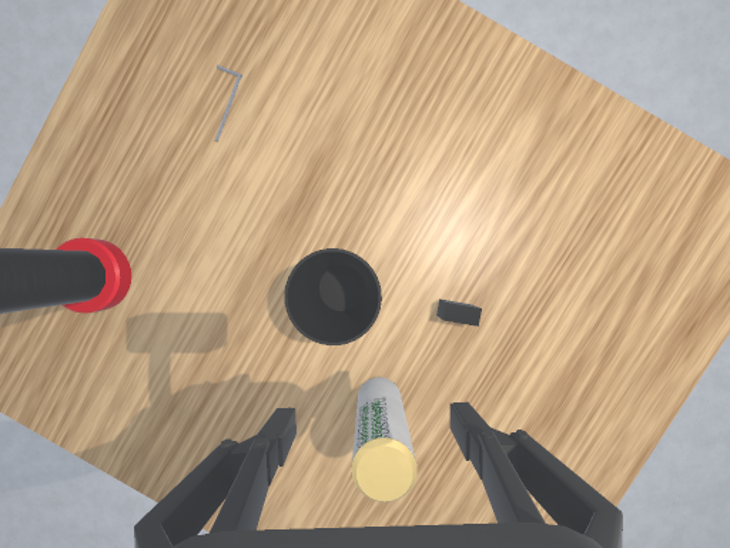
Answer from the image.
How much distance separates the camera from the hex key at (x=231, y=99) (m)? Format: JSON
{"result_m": 0.352}
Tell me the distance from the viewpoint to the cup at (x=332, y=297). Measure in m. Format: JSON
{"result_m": 0.359}
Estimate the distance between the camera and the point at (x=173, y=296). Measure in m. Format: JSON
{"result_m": 0.367}
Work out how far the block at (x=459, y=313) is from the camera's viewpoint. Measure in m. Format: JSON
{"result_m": 0.329}
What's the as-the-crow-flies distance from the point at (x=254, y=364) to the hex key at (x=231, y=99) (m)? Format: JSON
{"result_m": 0.324}
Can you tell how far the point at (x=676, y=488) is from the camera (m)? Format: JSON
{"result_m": 1.098}
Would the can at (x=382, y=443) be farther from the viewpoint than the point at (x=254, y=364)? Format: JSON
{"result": false}
